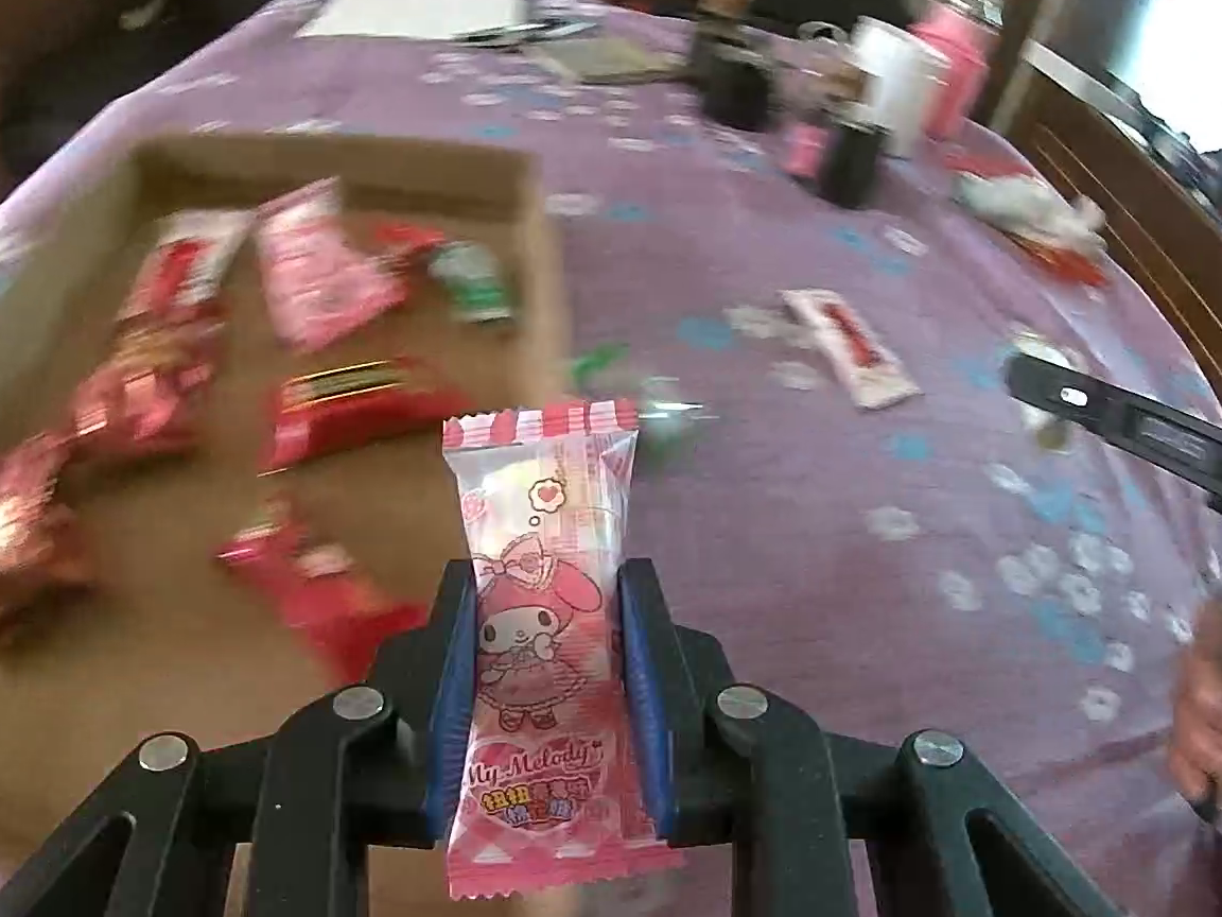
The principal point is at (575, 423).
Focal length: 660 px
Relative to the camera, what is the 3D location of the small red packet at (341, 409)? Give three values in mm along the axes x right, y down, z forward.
(-63, 0, 193)
